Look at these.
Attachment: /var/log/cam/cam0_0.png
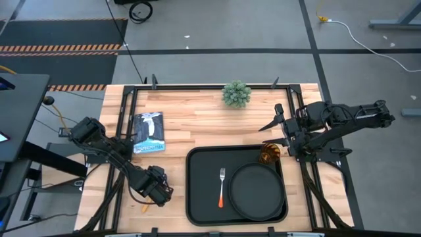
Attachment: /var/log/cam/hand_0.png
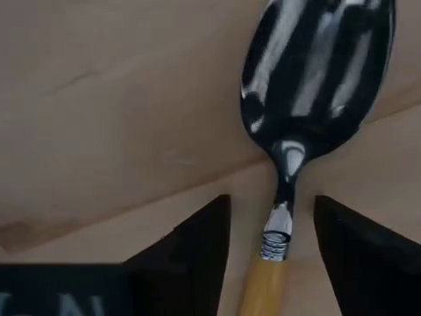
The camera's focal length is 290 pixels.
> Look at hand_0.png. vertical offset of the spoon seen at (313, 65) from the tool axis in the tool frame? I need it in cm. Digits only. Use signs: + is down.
-5.3
